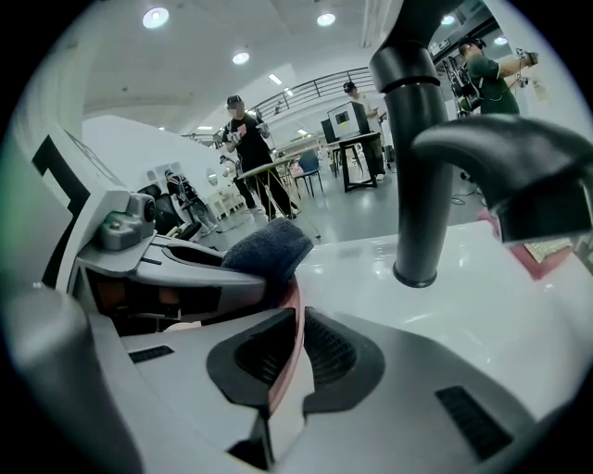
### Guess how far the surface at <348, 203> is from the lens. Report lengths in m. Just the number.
1.6

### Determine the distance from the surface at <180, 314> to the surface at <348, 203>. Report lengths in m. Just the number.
1.8

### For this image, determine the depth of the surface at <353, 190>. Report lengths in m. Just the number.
2.0

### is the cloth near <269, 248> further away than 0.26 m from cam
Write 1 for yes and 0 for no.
0

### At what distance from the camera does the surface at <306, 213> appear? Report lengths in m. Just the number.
1.8

